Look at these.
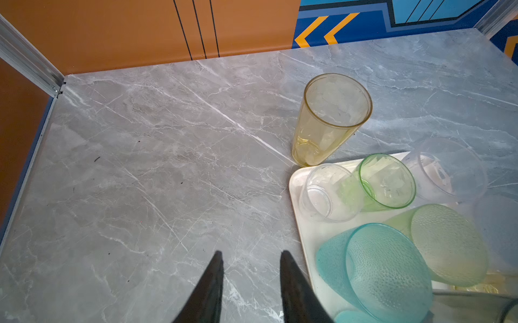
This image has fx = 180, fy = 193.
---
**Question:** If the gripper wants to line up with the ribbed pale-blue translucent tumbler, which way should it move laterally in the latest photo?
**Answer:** right

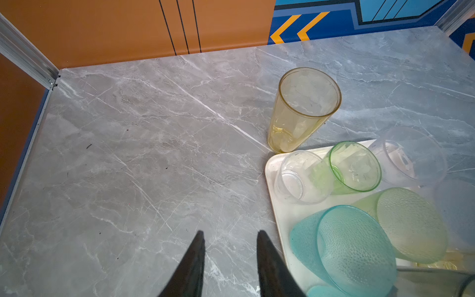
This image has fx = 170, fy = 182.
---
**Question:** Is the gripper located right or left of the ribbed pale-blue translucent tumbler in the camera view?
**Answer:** left

